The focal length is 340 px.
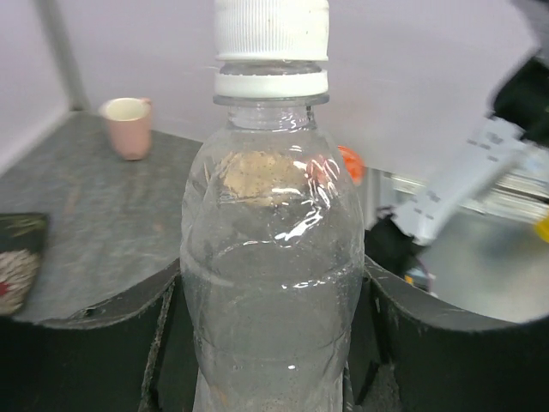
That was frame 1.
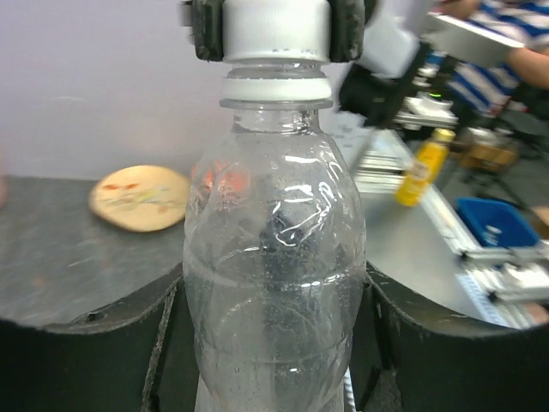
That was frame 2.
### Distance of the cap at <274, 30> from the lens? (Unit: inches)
3.0 inches

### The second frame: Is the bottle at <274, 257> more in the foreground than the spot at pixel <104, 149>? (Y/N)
Y

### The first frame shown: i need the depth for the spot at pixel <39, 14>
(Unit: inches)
26.9 inches

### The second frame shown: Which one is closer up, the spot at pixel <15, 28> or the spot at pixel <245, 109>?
the spot at pixel <245, 109>

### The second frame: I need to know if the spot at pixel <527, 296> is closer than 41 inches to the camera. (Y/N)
Y

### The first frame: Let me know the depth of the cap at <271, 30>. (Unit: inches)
3.0 inches

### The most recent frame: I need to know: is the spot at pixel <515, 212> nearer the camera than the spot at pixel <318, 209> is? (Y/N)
N

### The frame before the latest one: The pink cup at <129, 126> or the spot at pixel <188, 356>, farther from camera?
the pink cup at <129, 126>

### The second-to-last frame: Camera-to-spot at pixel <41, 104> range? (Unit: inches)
29.5 inches

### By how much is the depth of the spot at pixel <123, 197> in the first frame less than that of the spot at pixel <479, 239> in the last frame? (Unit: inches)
35.6 inches

